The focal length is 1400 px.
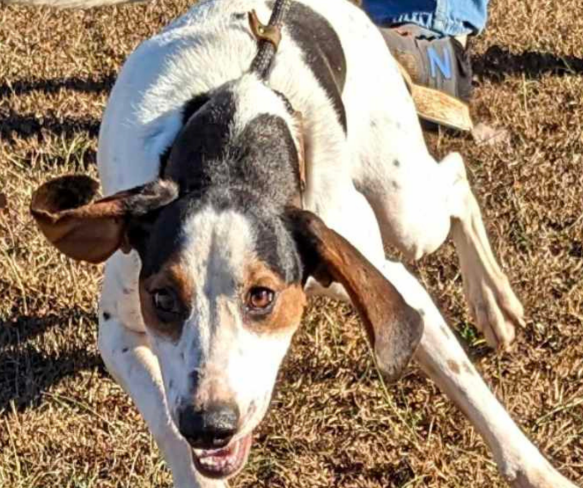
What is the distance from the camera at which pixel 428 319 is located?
3.70m

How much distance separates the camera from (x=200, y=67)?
140 inches

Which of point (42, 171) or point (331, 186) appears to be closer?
point (331, 186)

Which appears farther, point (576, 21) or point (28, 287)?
point (576, 21)

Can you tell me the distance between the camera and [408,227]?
397 centimetres

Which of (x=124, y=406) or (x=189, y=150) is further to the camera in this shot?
(x=124, y=406)

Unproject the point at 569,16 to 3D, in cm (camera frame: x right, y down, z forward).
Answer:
(126, -104, 636)

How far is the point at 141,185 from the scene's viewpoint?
3.22 m

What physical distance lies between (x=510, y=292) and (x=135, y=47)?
8.03 ft

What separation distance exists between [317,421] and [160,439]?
77 centimetres

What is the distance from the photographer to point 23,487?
12.4 ft

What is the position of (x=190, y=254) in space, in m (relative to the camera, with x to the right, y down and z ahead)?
(-0.21, 0.02, 2.88)

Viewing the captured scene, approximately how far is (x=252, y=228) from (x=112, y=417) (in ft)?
4.27

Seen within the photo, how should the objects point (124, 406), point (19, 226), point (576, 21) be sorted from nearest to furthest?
1. point (124, 406)
2. point (19, 226)
3. point (576, 21)

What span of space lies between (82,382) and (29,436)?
0.27 meters

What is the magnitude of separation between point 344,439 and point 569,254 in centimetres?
116

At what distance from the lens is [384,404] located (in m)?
4.01

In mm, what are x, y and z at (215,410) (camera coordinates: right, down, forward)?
(-149, 324, 2733)

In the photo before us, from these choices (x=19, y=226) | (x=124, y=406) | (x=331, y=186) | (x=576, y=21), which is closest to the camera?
(x=331, y=186)

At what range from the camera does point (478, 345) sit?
4.26m

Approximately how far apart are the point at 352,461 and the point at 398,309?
1.05 metres

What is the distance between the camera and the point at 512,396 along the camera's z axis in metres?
4.03

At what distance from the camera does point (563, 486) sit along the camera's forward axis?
11.6 ft
